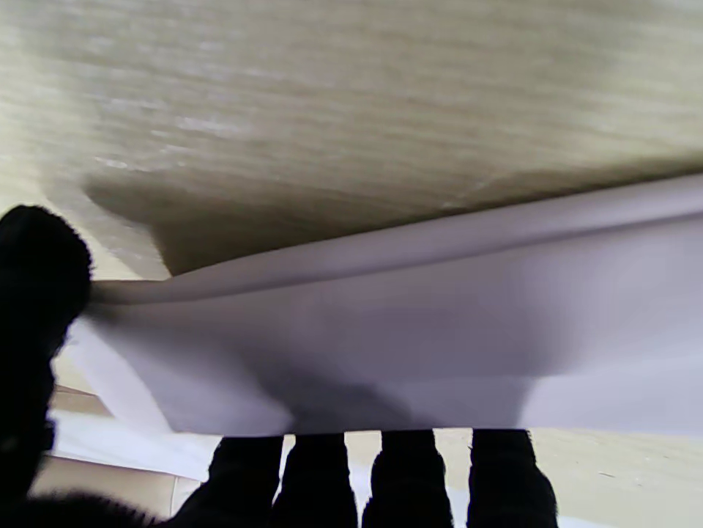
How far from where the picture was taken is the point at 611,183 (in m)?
0.064

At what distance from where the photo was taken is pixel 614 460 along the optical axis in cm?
22.0

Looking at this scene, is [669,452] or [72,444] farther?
[72,444]

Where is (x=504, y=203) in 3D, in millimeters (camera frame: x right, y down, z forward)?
(26, -10, 71)

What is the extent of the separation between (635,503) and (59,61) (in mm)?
420

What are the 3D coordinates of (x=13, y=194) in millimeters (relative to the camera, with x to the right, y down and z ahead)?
(-94, -19, 104)

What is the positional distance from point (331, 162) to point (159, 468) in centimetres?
51.8

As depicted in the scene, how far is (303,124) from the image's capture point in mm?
65

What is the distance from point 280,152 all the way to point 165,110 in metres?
0.021

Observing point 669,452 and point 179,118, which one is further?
point 669,452

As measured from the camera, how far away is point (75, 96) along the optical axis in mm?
69

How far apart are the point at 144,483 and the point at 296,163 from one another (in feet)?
1.702

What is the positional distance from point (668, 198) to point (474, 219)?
2.7 cm

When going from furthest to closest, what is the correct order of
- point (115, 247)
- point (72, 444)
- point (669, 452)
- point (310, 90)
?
point (72, 444)
point (669, 452)
point (115, 247)
point (310, 90)

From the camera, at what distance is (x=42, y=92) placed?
7.0 cm

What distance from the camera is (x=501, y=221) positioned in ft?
0.226

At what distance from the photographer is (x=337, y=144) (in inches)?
2.67

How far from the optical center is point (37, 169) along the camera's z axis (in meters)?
0.091

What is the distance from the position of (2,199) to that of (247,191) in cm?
8.2

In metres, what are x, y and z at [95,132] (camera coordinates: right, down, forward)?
(-0.051, -0.026, 0.076)

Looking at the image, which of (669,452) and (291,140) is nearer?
(291,140)

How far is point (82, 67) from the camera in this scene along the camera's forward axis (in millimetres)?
64

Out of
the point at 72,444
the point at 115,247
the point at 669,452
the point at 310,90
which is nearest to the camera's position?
the point at 310,90
